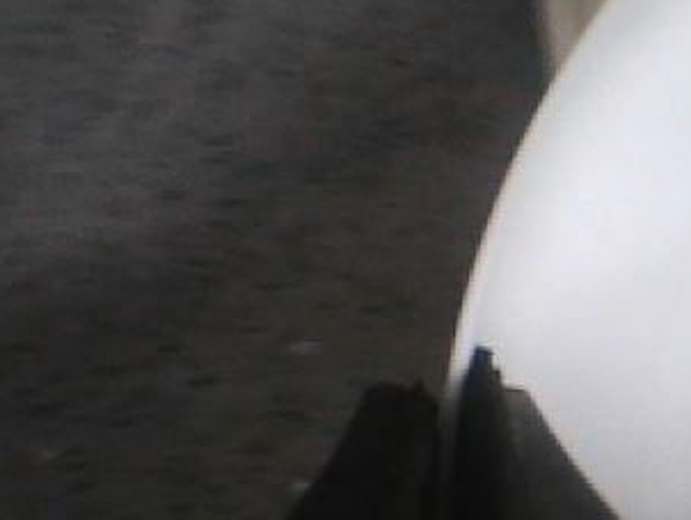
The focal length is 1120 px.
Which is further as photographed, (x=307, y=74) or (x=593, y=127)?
(x=307, y=74)

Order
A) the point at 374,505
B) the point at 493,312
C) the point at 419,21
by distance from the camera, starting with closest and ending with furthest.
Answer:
the point at 374,505 → the point at 493,312 → the point at 419,21

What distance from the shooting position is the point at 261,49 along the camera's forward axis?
21.7cm

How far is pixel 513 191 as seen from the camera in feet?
0.477

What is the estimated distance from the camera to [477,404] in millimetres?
117

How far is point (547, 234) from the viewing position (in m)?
0.147

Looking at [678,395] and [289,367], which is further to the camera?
[289,367]

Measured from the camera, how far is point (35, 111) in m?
0.203

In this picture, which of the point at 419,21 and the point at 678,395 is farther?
the point at 419,21

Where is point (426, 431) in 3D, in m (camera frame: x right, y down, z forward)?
(0.008, 0.017, 0.109)

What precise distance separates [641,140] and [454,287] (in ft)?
0.250

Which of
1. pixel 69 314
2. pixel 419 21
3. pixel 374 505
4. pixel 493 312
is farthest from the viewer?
pixel 419 21

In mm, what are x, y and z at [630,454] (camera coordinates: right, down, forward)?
(39, 27, 153)

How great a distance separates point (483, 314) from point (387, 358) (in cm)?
7.1

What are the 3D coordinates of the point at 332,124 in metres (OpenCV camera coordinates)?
(-0.002, -0.026, 0.218)

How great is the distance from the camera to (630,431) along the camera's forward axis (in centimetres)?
15.3

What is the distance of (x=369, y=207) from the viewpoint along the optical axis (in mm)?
218

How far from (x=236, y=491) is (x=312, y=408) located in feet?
0.064

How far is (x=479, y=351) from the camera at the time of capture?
0.131 meters

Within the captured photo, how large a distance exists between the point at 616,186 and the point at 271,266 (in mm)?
80

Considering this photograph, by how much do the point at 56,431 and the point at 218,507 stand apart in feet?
0.100

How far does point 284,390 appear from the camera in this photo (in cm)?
20.8
